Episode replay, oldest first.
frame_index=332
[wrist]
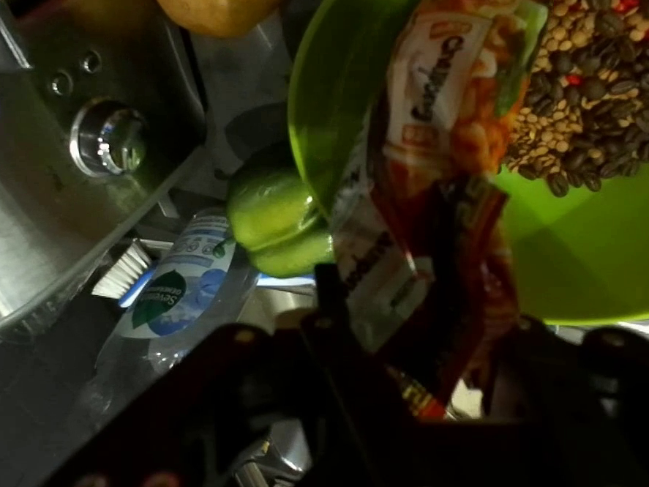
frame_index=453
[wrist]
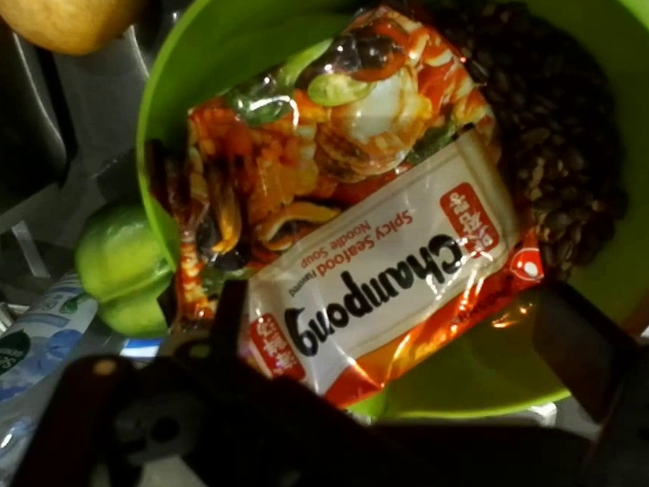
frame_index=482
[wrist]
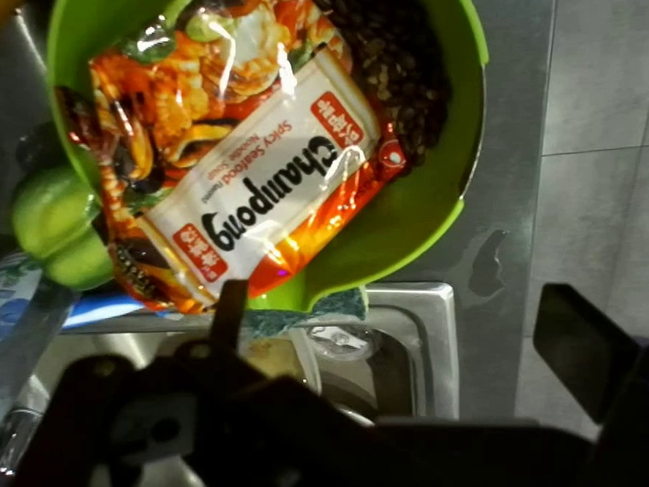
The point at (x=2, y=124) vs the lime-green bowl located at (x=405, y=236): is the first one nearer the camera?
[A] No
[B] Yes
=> A
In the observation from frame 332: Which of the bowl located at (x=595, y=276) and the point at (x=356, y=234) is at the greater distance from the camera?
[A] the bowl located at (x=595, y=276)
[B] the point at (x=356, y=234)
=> A
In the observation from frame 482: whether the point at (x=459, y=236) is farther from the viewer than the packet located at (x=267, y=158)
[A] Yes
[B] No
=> A
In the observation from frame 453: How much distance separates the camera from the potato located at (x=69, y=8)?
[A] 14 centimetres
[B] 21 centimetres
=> B
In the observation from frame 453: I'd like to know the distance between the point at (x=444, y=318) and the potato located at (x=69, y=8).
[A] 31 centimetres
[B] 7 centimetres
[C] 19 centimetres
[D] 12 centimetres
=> C
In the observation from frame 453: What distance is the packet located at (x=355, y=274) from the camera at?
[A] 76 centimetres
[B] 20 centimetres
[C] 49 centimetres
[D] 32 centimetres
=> B
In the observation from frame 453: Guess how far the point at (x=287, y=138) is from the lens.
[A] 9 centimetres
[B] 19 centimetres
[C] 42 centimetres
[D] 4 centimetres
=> B
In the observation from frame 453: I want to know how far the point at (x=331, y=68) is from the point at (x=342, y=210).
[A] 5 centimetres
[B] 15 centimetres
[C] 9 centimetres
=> A
